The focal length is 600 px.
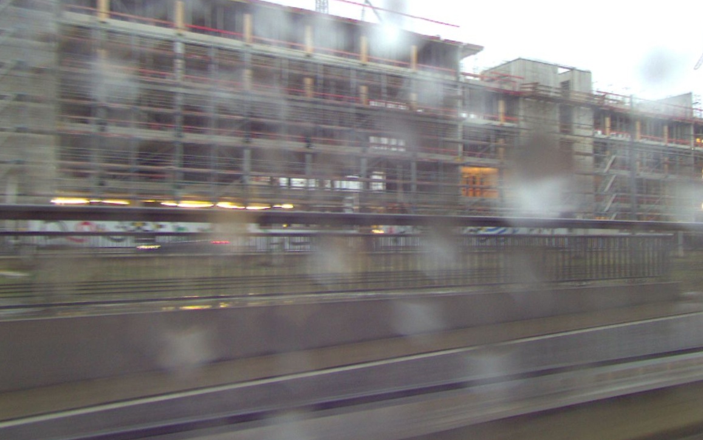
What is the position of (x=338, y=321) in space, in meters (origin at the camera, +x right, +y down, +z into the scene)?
(-0.20, 1.50, 9.19)

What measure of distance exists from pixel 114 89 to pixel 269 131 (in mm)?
12126

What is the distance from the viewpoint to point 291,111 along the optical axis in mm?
53475

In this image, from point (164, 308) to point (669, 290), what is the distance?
5997 mm

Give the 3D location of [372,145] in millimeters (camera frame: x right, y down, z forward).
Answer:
(1915, -6376, 53543)

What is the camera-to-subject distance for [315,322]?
9.03 meters

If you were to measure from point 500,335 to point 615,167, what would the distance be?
221 feet

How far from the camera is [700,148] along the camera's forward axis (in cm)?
7903

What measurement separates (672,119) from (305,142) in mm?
53431

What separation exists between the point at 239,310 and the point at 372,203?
5506 centimetres

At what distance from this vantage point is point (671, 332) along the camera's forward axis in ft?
13.9

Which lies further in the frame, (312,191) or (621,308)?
(312,191)

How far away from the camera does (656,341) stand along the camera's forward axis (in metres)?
4.18

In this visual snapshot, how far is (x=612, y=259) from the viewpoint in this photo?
154 inches

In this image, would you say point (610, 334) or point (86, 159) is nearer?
point (610, 334)

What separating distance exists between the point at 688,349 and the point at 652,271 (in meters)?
0.85

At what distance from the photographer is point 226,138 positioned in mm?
44898

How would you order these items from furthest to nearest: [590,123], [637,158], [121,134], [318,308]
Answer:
[637,158]
[590,123]
[121,134]
[318,308]

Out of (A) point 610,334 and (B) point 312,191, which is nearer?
(A) point 610,334

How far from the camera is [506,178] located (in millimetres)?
63425

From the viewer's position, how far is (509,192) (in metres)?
61.5

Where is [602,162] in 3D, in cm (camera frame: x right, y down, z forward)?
(2869, -627, 6872)

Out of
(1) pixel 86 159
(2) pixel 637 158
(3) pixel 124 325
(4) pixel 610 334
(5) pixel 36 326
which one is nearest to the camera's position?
(4) pixel 610 334
